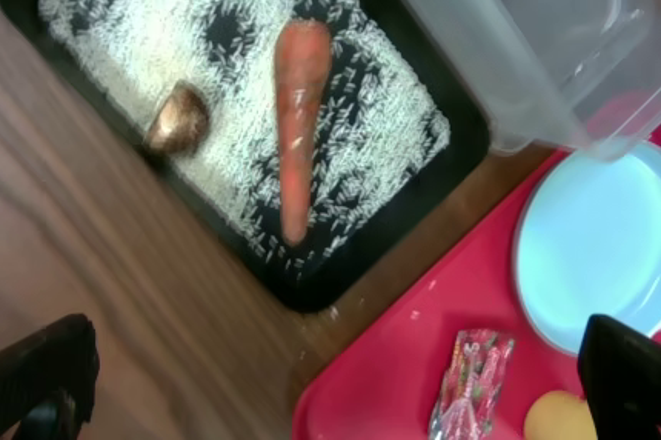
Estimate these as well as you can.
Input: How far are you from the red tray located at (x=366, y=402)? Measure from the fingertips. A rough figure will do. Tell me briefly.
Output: Estimated at 33 centimetres.
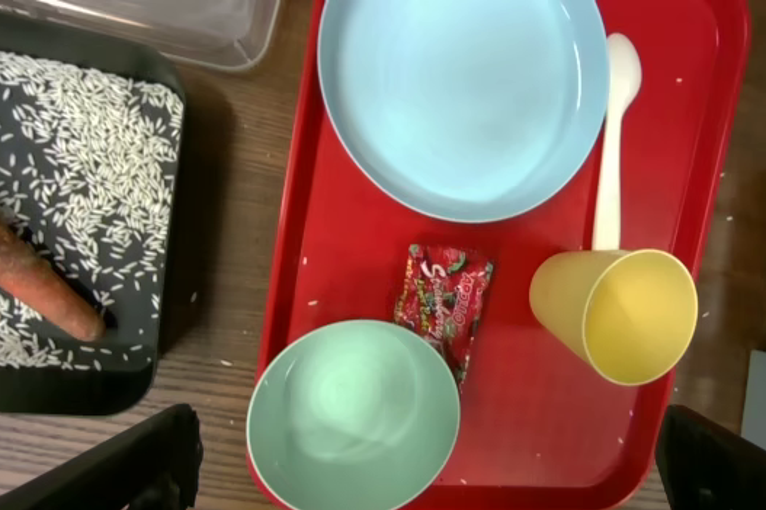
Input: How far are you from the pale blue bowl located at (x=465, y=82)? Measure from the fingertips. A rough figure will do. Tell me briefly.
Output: Estimated at 25 centimetres.
